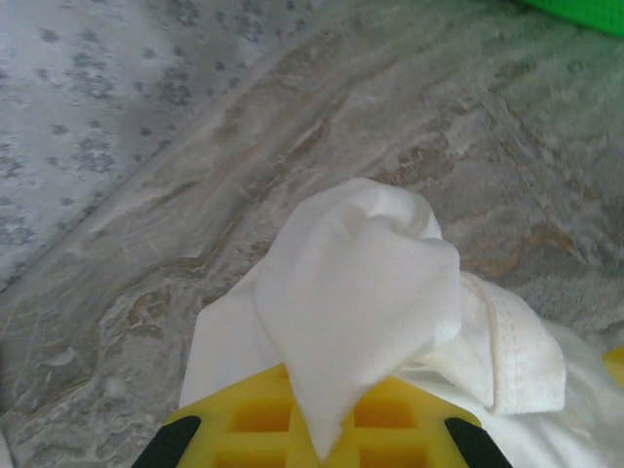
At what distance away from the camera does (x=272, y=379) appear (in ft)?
0.25

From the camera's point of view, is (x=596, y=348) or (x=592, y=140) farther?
(x=592, y=140)

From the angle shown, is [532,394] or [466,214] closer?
[532,394]

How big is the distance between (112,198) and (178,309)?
0.567 feet

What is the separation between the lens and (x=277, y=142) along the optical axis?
1.322 feet

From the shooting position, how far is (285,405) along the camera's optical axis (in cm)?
7.1

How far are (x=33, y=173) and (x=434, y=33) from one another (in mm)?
440

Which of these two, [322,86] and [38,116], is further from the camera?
[322,86]

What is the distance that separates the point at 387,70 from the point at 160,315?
33.8cm

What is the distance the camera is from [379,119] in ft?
1.26

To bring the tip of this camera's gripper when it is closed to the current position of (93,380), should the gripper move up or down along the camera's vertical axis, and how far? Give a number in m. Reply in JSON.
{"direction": "down", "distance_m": 0.098}

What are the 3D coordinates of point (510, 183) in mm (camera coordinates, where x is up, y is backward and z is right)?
(43, -325, 165)

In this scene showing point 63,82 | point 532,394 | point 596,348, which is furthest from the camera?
point 63,82

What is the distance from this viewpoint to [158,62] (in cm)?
39.6

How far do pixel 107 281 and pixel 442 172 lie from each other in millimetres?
343

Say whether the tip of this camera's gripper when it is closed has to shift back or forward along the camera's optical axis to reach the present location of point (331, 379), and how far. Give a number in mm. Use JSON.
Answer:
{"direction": "back", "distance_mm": 18}

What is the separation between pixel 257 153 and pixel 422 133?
0.17 metres

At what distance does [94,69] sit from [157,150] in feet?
0.37

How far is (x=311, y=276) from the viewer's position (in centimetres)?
9.1

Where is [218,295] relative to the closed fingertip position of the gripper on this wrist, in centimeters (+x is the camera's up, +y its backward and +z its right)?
(-2.1, -25.5, -9.0)

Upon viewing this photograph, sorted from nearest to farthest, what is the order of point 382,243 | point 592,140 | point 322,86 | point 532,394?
1. point 382,243
2. point 532,394
3. point 592,140
4. point 322,86

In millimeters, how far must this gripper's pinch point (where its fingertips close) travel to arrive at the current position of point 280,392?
23

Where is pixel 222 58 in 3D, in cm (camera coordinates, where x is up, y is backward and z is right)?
(20.6, -44.3, -10.9)

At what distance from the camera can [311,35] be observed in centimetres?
45.6

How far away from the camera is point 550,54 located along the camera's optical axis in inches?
14.42

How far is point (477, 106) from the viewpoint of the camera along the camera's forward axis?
1.190ft

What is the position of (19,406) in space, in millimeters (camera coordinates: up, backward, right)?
(-159, -352, -277)
